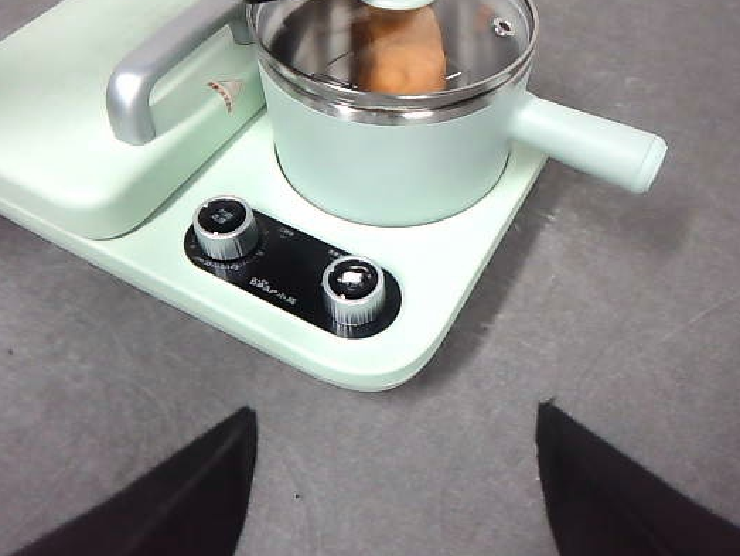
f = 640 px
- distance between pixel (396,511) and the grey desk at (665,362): 187 millimeters
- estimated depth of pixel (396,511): 337 millimeters
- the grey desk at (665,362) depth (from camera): 384 millimeters
